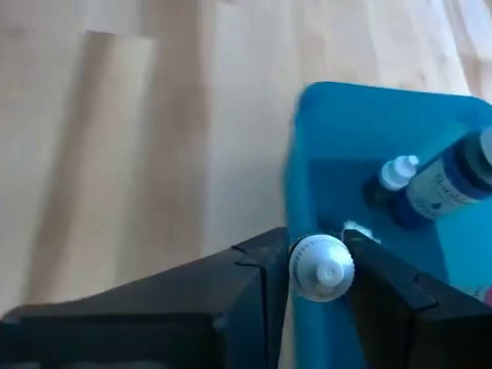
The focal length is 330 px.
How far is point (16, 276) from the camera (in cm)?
16.5
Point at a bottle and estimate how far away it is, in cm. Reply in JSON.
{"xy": [481, 167], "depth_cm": 16.4}
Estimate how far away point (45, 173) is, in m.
0.186
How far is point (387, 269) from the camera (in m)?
0.076
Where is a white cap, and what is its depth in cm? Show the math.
Location: (321, 267)
Endpoints: (321, 235), (321, 301)
Size in the image = 301 - 235 = 66 px
Physical size ≈ 1.7 cm
Distance from the camera = focal length * physical size / size in the image = 330 * 1.7 / 66 = 8.5 cm
